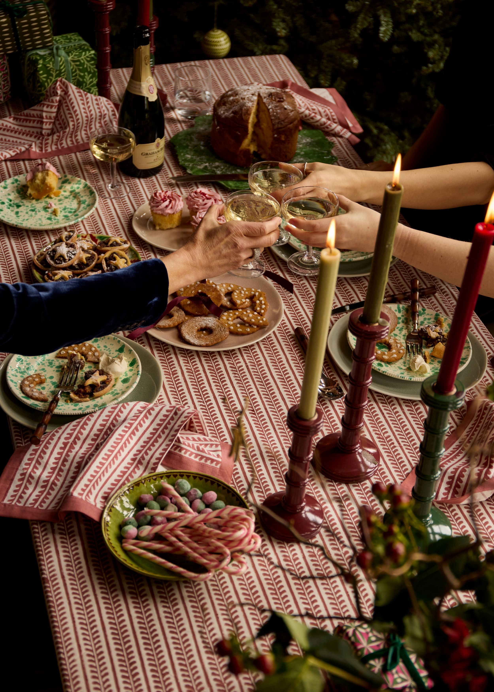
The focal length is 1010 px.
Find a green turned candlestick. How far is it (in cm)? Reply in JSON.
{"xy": [434, 456], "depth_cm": 110.4}
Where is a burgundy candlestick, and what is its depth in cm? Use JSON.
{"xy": [351, 441], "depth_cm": 132.6}
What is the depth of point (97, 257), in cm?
170.8
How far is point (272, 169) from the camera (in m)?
1.817
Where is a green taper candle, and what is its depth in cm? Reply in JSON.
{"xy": [319, 326], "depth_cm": 104.6}
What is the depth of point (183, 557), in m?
1.221
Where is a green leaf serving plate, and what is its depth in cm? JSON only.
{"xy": [212, 163], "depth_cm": 204.3}
